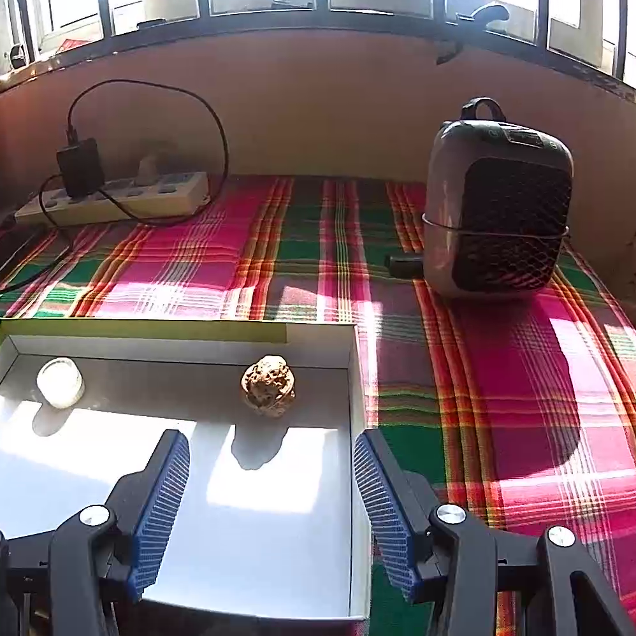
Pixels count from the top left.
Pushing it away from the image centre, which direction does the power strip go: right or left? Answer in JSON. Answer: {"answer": "left"}
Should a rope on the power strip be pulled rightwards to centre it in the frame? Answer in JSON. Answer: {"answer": "yes"}
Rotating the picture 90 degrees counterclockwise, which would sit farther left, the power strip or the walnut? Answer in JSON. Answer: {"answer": "the power strip"}
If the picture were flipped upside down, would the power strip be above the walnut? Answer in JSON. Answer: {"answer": "no"}
